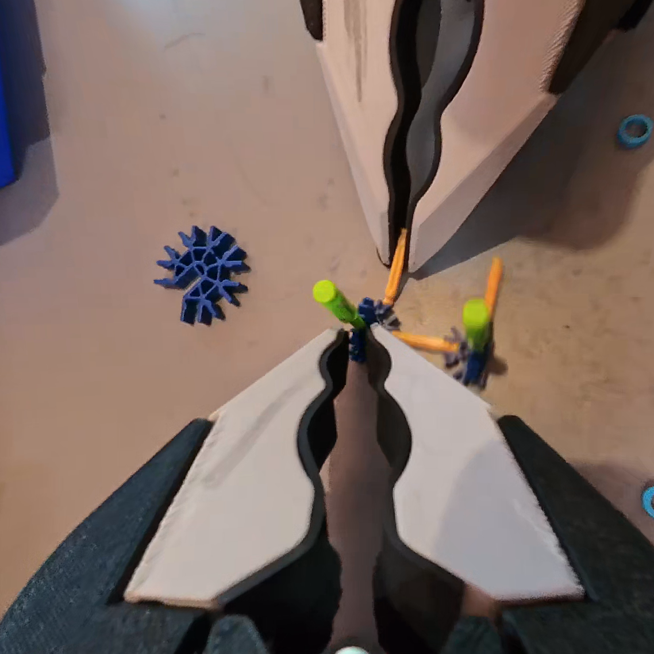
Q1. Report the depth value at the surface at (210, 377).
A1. 0.178 m

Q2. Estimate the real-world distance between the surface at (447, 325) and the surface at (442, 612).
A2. 0.102 m

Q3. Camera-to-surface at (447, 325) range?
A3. 0.153 m

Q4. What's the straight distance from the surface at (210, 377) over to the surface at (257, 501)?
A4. 0.108 m

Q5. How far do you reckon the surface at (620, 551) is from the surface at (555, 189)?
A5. 0.122 m

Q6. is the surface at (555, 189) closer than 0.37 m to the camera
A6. Yes

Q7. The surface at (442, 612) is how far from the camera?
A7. 0.063 m

